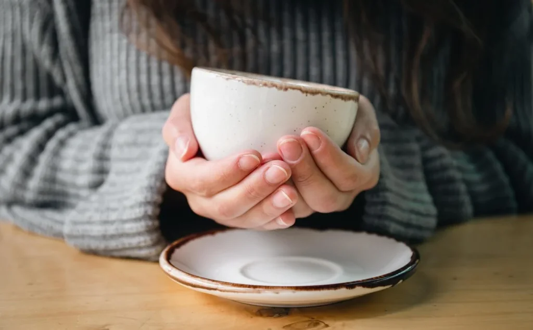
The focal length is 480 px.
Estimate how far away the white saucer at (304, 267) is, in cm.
42.0
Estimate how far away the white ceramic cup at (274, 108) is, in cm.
35.7
